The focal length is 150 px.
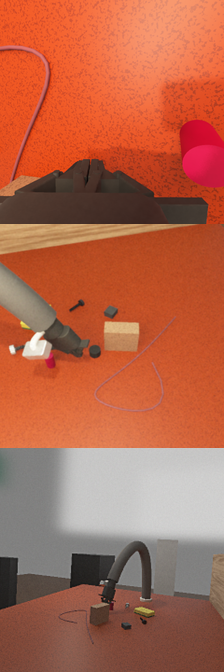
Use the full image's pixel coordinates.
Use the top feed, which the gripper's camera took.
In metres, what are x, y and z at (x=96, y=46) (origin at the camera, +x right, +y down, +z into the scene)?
(-0.015, -0.061, 0.139)

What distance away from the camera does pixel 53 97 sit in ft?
0.563

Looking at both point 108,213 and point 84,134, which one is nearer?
point 108,213

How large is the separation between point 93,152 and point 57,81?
0.091m

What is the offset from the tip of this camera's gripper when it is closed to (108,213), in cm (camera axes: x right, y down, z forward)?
(1.7, -1.0, -7.1)

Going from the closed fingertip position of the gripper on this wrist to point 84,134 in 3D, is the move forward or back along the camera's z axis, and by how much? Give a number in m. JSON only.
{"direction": "forward", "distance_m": 0.040}

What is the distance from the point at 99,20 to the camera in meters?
0.132

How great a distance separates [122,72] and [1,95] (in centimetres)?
18.4

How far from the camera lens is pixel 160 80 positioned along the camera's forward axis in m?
0.126

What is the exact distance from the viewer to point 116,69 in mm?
137

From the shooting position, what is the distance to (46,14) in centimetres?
14.9

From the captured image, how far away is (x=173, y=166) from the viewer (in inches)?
5.47

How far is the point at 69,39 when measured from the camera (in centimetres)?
14.7

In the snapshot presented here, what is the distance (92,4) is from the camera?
131 millimetres

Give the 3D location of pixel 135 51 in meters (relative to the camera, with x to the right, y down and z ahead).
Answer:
(0.020, -0.051, 0.127)

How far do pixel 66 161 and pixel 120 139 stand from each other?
0.084 m

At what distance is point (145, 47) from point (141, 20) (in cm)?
2.1

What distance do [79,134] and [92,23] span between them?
11.4 cm

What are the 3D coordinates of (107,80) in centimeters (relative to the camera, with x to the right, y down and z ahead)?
(-0.5, -3.0, 14.3)

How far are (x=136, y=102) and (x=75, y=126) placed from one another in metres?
0.076

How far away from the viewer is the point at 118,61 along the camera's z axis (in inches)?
5.29
